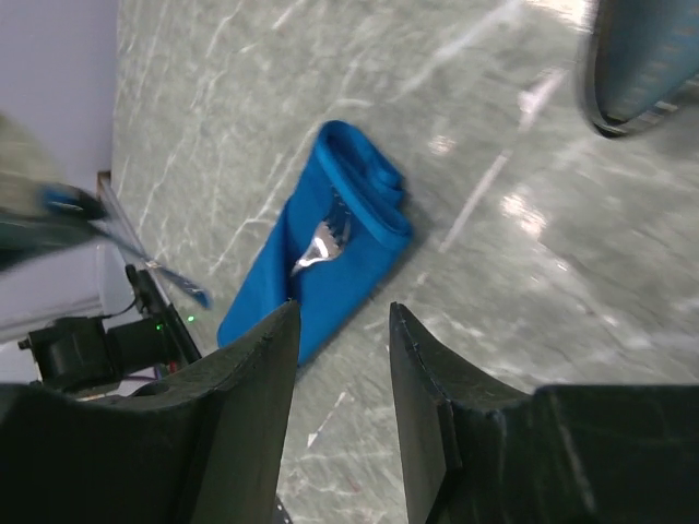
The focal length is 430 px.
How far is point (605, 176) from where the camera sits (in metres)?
0.164

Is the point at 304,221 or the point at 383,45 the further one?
the point at 304,221

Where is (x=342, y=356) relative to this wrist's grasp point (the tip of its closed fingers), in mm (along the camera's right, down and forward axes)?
(-6, 50, 155)

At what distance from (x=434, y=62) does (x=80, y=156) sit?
0.616m

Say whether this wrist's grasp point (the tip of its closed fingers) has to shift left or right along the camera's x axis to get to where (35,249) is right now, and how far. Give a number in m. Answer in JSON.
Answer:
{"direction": "left", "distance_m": 0.102}

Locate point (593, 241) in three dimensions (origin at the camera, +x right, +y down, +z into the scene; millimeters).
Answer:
(95, -7, 172)

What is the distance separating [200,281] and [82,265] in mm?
448

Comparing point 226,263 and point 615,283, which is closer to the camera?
point 615,283

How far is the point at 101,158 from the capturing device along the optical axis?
2.131 ft

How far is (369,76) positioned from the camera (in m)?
0.240

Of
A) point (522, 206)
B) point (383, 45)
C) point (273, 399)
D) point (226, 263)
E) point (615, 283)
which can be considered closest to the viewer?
point (273, 399)

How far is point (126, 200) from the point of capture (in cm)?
60.5

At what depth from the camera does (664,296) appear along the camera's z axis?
15.7 centimetres

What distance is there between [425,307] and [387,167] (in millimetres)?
80

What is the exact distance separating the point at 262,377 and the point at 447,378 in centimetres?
4.0

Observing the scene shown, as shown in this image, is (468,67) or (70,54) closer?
(468,67)

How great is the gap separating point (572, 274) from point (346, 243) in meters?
0.127

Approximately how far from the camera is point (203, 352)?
495 millimetres

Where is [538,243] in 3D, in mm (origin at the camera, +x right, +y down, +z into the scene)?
(80, -7, 188)

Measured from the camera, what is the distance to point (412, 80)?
22.0 centimetres

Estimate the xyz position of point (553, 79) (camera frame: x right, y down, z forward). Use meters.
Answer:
(0.079, -0.073, 0.171)

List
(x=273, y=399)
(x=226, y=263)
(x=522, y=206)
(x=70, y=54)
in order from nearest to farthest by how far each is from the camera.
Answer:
(x=273, y=399)
(x=522, y=206)
(x=226, y=263)
(x=70, y=54)

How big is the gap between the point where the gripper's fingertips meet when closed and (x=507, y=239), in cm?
9.4

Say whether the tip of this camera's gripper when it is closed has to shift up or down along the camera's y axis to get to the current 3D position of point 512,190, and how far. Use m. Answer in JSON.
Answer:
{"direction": "up", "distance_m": 0.050}

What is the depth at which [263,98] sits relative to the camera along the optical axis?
0.317 metres

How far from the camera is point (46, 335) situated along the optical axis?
0.449m
